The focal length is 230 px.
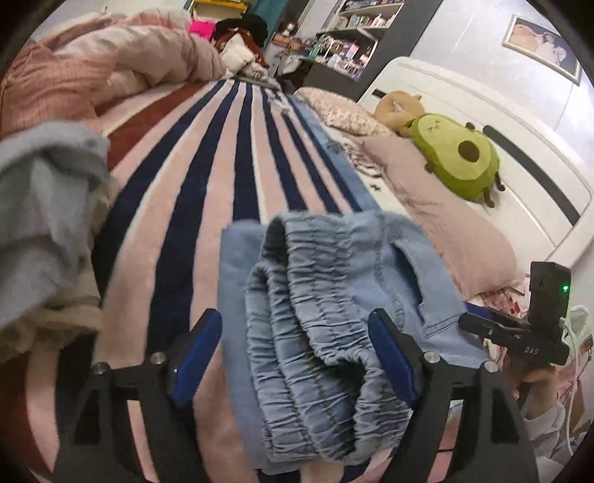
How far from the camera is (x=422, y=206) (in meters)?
0.471

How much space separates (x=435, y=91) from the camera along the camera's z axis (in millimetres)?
773

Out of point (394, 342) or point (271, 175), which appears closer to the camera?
point (394, 342)

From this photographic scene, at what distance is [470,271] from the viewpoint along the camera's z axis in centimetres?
33.9

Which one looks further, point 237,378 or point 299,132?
point 299,132

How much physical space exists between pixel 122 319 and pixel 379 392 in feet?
0.573

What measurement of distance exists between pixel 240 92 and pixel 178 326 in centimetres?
95.1

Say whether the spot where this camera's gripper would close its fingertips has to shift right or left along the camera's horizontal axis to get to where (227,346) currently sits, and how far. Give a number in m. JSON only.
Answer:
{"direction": "left", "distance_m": 0.049}

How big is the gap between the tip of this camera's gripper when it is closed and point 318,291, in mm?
31

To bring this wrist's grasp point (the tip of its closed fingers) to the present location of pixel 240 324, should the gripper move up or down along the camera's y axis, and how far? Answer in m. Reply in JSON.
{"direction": "down", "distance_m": 0.020}

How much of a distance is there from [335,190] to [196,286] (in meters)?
0.320

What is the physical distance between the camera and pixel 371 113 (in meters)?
1.089

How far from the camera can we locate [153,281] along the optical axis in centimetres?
15.6

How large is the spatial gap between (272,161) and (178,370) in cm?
38.8

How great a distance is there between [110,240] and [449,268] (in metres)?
0.507

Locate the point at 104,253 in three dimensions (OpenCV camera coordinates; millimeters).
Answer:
(-166, 3, 146)

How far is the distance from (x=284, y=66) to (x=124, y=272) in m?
1.938

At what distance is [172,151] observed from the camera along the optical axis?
0.293 m

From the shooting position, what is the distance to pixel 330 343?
13.2 centimetres

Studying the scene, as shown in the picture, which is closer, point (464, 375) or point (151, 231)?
point (464, 375)

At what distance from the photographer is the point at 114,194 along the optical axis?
0.178m

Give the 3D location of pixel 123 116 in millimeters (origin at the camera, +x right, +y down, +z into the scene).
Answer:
(-361, -279, 309)

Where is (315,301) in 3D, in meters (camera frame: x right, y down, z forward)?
(0.013, 0.035, 0.151)

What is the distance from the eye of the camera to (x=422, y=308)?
0.607 ft

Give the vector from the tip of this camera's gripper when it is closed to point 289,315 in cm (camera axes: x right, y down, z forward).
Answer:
(-0.4, 0.9, 1.6)

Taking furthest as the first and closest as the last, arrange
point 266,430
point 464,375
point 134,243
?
point 134,243, point 266,430, point 464,375

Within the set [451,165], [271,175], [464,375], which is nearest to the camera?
[464,375]
